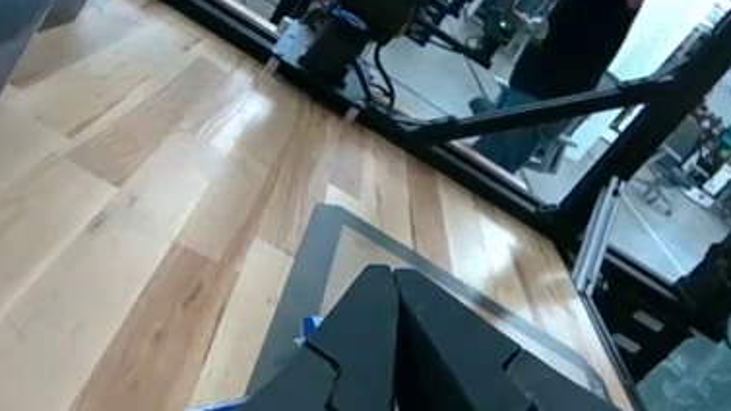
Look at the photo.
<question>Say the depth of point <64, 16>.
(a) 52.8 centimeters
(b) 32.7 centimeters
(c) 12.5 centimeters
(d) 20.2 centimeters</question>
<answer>a</answer>
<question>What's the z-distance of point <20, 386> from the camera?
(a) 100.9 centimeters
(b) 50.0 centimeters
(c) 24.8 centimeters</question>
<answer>c</answer>
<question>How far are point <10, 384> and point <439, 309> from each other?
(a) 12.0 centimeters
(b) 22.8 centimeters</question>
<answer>b</answer>
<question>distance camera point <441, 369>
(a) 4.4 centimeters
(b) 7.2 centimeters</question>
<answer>b</answer>
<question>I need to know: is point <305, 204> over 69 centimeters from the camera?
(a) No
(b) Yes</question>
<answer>a</answer>
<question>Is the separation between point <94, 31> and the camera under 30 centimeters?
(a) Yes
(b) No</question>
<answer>b</answer>
